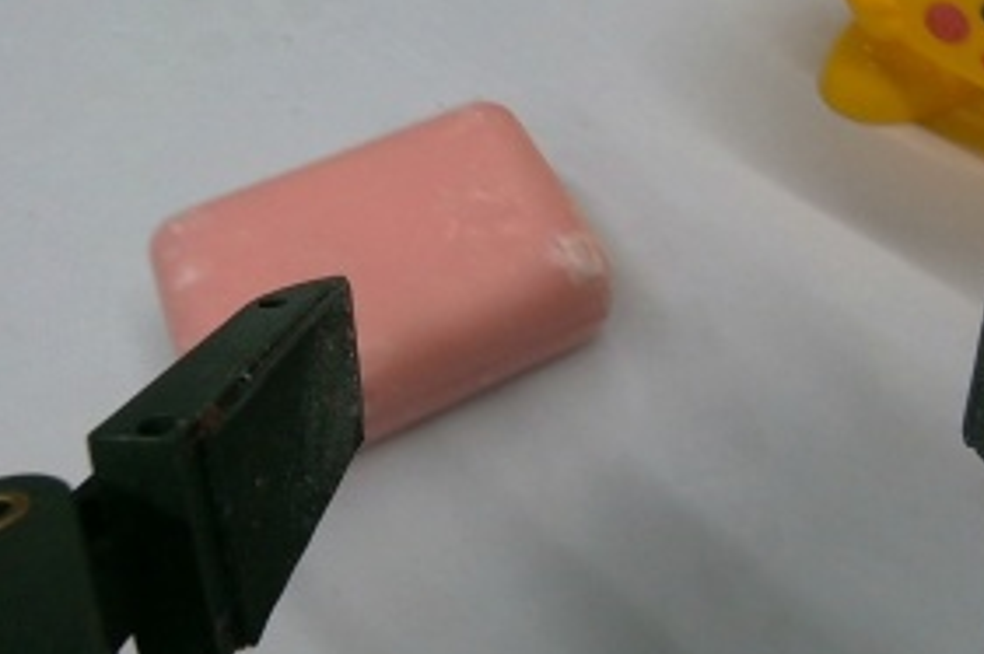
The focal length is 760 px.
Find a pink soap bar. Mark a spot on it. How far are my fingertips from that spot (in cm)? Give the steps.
Where the fingertips would meet: pixel (661, 334), depth ≈ 11.2 cm
Pink soap bar: pixel (435, 215), depth ≈ 14.1 cm
Ahead = object depth − fingertip depth = 14.1 − 11.2 = 2.9 cm
Right of the fingertips ≈ -3.9 cm
Down from the fingertips ≈ -2.0 cm
Distance = √(ahead² + right² + down²) = √(2.9² + (-3.9)² + (-2.0)²) = 5.3 cm
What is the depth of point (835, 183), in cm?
18.3
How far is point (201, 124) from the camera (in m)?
0.194
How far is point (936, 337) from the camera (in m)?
0.161
